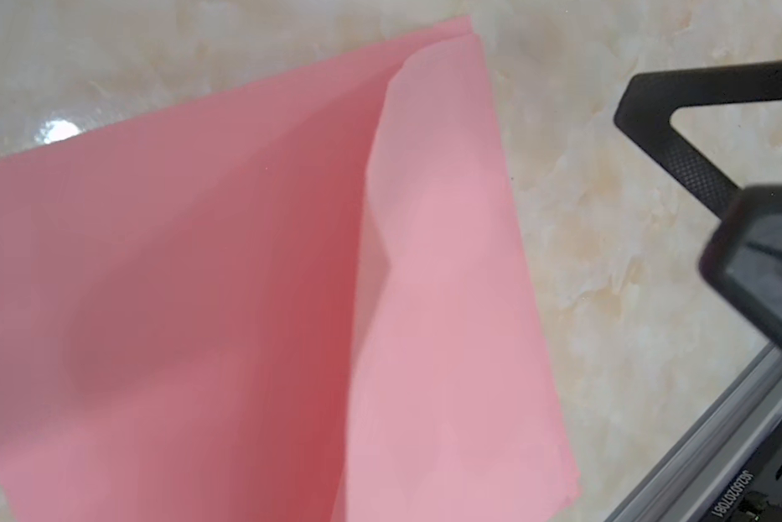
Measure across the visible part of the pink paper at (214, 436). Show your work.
Real size: about 19.4 cm
Edge pixels: (8, 500), (541, 337)
Size in pixels = sqrt((541 - 8)^2 + (500 - 337)^2) = 557 px
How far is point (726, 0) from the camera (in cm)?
31.5
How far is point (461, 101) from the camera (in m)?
0.21
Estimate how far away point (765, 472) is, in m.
0.35
